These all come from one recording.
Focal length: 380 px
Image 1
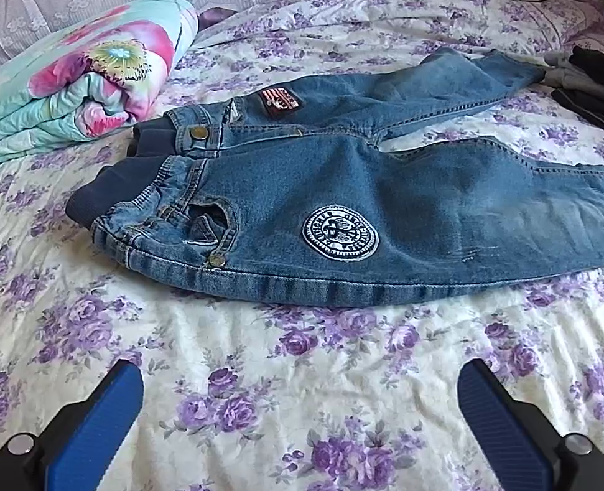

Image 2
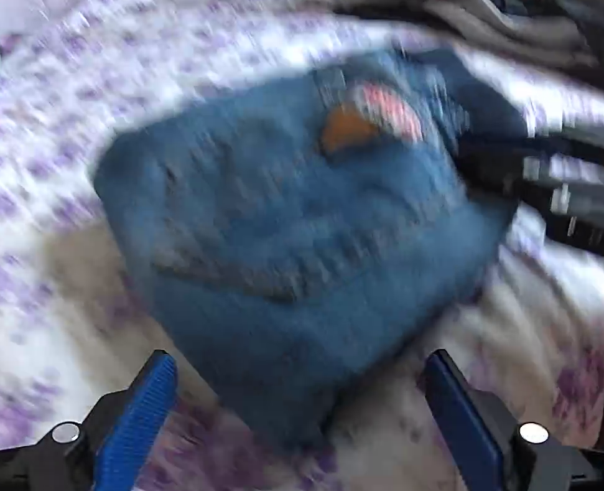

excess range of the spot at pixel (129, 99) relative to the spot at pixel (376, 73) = 17.6 cm
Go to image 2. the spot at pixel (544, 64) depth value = 43.1 cm
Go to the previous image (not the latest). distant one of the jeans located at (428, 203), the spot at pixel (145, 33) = the spot at pixel (145, 33)
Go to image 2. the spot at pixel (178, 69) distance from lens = 41.2 cm
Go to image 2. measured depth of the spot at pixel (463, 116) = 18.1 cm
